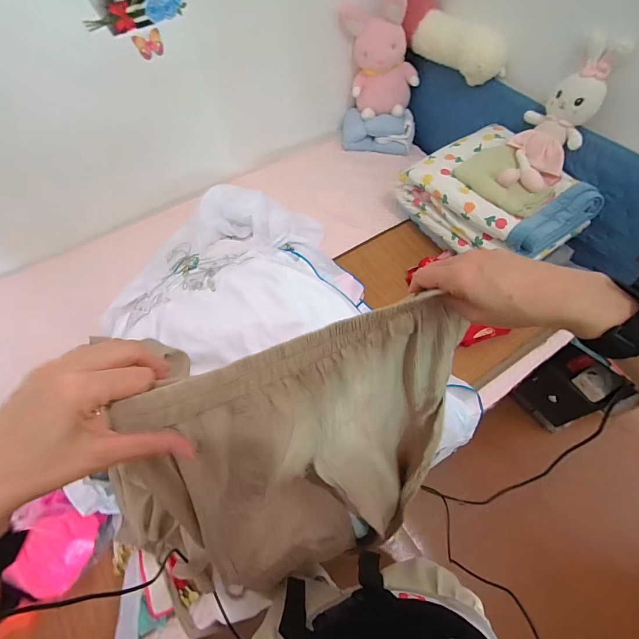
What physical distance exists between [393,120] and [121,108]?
92.7 cm

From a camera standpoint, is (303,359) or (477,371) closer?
(303,359)

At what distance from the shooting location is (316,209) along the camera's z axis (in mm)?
1231

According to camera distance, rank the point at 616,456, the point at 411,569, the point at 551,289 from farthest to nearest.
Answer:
1. the point at 616,456
2. the point at 411,569
3. the point at 551,289

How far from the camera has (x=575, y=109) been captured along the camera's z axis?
3.064 ft

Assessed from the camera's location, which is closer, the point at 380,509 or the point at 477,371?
the point at 380,509

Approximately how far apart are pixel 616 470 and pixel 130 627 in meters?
1.710

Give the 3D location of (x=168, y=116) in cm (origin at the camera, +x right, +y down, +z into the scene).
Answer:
(-46.9, -63.0, 108.3)

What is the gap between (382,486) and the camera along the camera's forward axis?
767 mm

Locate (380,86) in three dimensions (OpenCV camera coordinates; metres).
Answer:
(0.231, -0.872, 1.293)

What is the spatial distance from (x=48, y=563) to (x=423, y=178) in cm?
127.8

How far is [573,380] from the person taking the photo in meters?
1.154

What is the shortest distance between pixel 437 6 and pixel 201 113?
84.9 cm

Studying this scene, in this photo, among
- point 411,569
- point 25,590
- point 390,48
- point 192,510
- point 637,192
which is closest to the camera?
point 192,510

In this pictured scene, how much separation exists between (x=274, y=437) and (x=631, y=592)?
1.846m

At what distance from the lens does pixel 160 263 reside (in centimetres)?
110.1

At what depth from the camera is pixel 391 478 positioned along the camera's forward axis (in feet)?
2.547

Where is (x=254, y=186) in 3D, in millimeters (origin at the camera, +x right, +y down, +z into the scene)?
(-245, -495, 1295)

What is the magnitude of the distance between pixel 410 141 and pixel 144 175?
99.3 cm

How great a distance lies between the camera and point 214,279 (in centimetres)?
100.1

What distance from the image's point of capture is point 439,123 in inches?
51.62

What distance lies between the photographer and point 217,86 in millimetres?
1108

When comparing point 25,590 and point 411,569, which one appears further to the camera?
point 25,590
